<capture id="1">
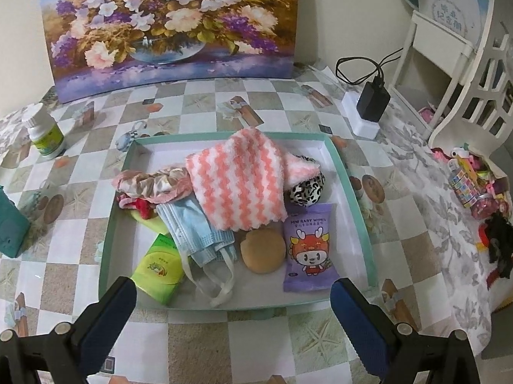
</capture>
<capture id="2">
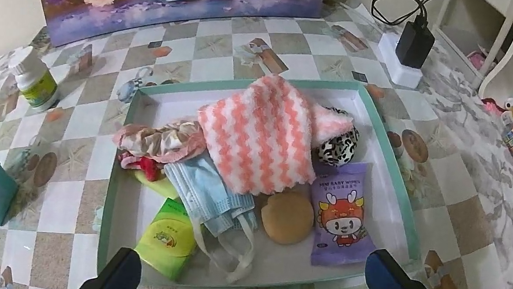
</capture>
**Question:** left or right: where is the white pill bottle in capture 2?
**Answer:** left

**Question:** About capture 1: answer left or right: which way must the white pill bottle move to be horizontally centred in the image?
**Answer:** right

